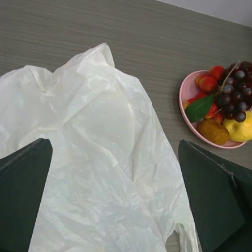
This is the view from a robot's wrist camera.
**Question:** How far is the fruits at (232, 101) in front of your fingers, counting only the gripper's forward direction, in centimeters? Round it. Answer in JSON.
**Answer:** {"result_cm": 21}

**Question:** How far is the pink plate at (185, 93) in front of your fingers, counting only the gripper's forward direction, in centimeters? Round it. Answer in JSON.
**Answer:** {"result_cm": 29}

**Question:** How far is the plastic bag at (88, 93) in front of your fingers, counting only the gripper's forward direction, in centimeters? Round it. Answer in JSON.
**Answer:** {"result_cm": 12}

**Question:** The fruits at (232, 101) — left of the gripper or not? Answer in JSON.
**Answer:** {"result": false}

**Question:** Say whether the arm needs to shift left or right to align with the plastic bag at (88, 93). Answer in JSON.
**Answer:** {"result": "left"}

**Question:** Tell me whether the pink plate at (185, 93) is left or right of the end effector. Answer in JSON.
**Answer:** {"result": "right"}

